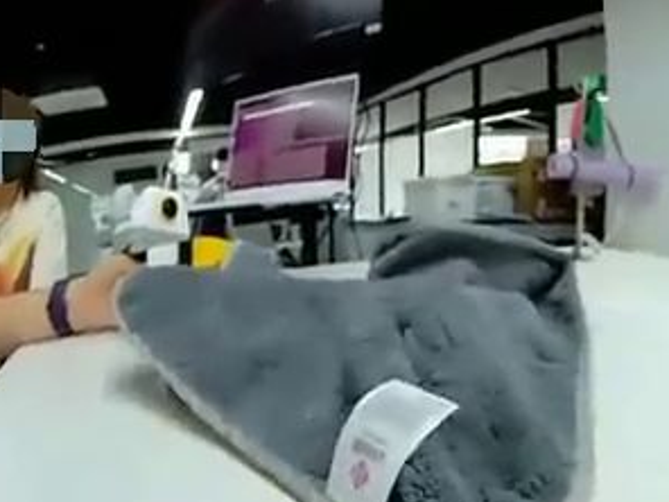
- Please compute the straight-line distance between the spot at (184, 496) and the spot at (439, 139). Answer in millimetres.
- Around 5495 millimetres, point to point.
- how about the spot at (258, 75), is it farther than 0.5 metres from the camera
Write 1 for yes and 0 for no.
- 1
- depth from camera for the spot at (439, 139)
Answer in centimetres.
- 534.2 centimetres or so.
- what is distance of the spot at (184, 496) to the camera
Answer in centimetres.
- Looks like 17.0 centimetres.
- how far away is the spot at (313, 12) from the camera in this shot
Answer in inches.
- 35.1 inches, roughly.
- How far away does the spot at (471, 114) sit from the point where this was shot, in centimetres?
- 483.8 centimetres, roughly.
